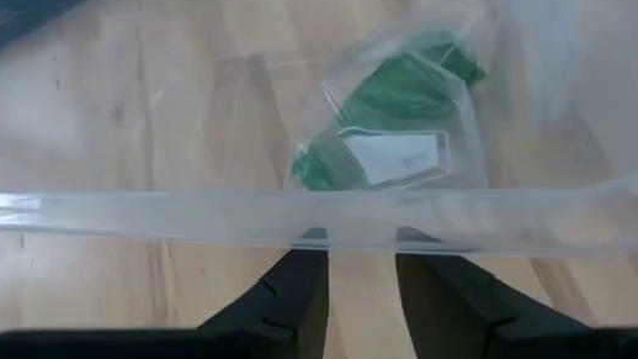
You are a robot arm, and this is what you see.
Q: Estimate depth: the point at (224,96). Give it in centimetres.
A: 30.3 centimetres.
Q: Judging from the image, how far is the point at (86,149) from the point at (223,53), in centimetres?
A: 14.2 centimetres.
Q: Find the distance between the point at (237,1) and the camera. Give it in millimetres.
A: 332 millimetres.
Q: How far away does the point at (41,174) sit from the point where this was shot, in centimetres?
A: 34.7 centimetres.
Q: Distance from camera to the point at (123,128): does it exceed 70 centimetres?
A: No.
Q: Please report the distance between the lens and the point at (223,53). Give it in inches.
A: 12.5 inches.
